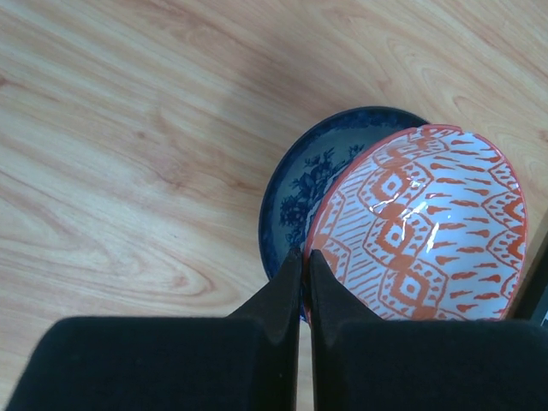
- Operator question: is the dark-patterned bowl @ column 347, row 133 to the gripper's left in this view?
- No
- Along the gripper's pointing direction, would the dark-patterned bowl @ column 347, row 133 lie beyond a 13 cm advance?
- No
